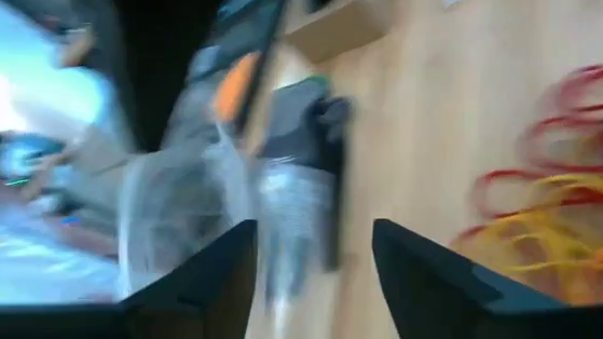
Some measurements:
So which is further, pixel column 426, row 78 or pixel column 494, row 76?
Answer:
pixel column 426, row 78
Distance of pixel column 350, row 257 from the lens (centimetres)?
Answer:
about 25.8 centimeters
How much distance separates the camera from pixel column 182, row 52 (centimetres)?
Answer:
about 12.8 centimeters
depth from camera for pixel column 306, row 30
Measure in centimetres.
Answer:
about 38.0 centimeters
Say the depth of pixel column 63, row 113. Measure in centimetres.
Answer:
about 385.9 centimeters
